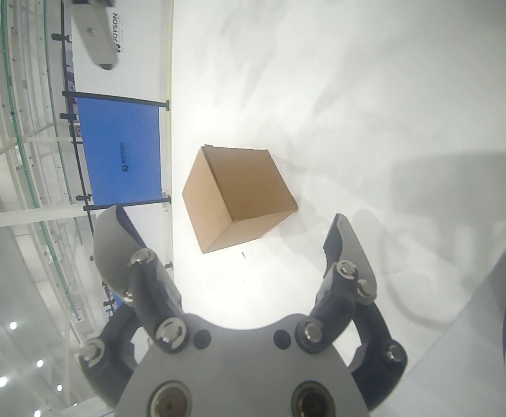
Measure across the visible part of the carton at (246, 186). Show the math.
True size ≈ 11.0 cm
Endpoints: (185, 207), (280, 175)
Size in pixels = √((280 - 185)² + (207 - 175)²) = 100 px
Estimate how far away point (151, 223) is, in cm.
336.7
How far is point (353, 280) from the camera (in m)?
0.078
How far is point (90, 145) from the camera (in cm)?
233.6
